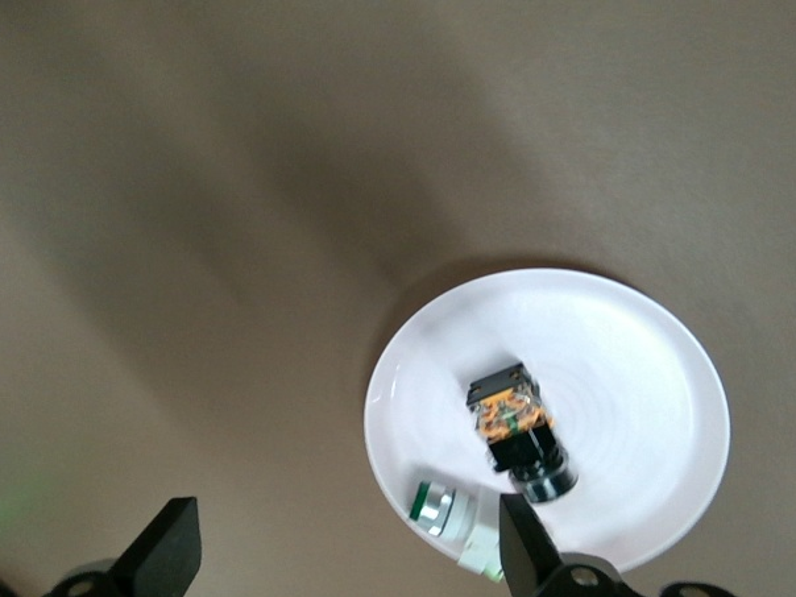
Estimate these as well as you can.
Can you tell how far the pink plate @ 643,382 is from the camera? In centimeters, please.

It's roughly 26.0 cm from the lens.

Left or right: which way must the jaws travel to line up with the pink plate @ 643,382?

Right, as far as I can tell.

My hand camera: how far up or down to the pink plate @ 643,382 from my aim? In centimeters, please.

1.5 cm up relative to the gripper axis.

